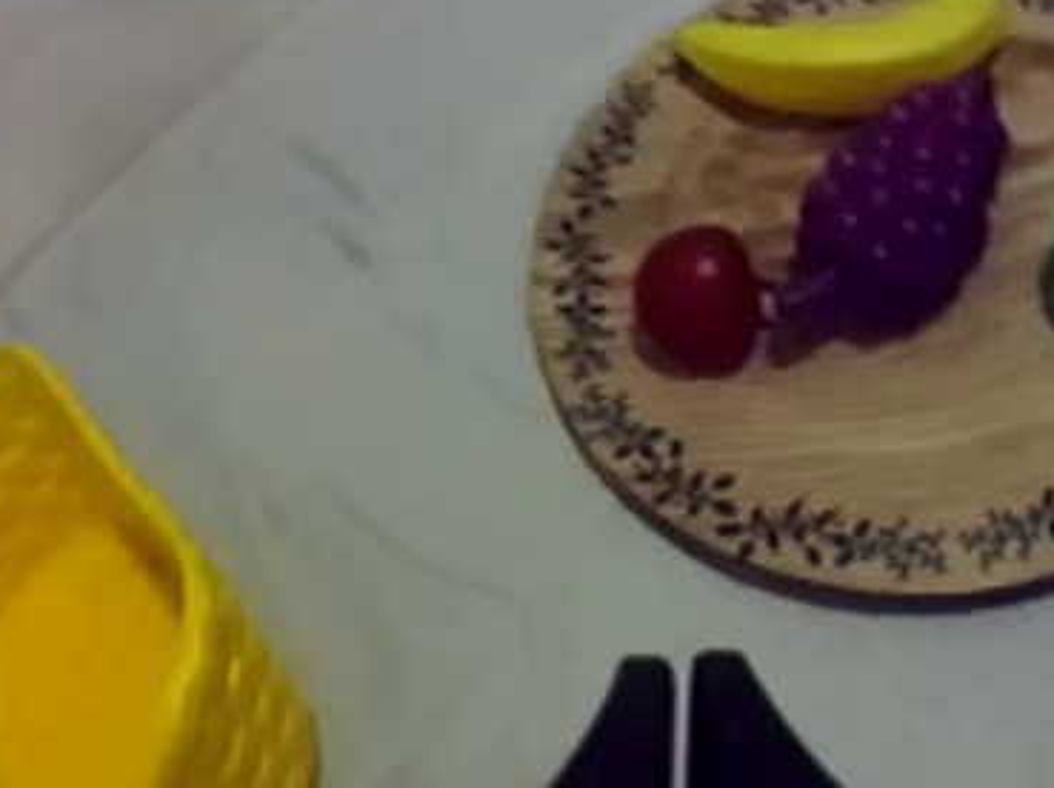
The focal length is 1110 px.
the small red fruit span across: 46 mm
